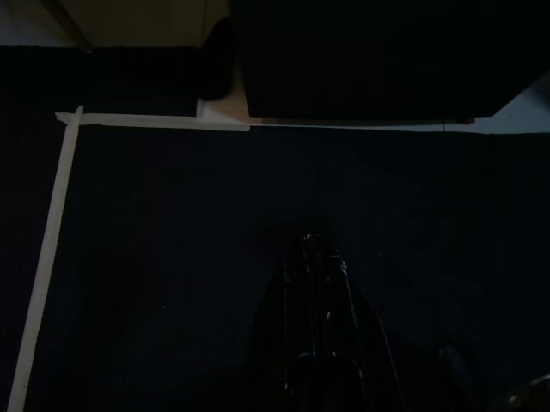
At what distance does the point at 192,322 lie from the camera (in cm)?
65.3

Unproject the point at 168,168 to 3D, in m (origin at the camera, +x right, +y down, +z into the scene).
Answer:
(-0.229, -0.071, 0.736)

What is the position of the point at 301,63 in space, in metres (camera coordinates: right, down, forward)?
(0.037, -0.215, 0.547)

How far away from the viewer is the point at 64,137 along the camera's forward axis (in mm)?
752

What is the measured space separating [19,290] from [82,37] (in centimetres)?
55.2

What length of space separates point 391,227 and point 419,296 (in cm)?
14.0

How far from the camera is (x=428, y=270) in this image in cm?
67.1

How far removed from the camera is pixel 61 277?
67.8cm

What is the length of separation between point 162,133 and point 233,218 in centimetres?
24.5

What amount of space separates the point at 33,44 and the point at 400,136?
87.3 cm

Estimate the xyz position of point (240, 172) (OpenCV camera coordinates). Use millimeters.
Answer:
(-78, -63, 737)

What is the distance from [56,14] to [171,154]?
1.199 ft

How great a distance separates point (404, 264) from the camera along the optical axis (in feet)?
2.221

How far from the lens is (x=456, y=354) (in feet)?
2.042

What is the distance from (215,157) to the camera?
2.445ft

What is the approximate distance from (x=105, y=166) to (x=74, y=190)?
0.253 feet

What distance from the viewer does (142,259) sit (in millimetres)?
687

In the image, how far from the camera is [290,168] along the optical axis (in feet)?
2.445
